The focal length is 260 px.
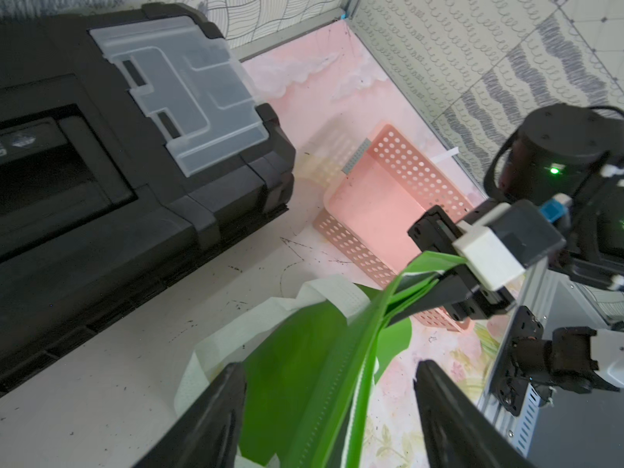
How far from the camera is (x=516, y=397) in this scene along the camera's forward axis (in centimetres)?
46.9

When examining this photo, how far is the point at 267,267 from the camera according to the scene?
1.294ft

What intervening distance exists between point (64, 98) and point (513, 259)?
309mm

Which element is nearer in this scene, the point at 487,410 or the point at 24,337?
the point at 24,337

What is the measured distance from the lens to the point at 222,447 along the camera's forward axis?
0.272 feet

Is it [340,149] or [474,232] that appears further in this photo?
[340,149]

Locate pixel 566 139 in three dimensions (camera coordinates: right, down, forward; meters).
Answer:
(0.186, -0.065, 0.177)

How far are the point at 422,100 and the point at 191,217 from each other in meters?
0.661

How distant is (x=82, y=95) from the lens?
0.199m

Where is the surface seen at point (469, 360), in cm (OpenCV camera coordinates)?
(29.3, 21.9, 47.1)

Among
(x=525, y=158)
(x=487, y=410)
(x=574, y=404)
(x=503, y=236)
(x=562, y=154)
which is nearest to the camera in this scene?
(x=503, y=236)

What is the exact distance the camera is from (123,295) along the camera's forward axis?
0.234m

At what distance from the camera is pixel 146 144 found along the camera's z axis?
20.4 cm

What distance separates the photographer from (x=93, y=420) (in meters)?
0.295

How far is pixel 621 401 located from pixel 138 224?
100.9 centimetres

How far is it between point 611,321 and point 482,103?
2.090 feet

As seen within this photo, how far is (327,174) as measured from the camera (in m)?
0.470

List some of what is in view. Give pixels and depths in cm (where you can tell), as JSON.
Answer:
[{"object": "bag", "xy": [305, 364]}, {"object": "pink perforated basket", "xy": [369, 201], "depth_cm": 48.3}, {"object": "black toolbox", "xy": [82, 201], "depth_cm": 18.3}]
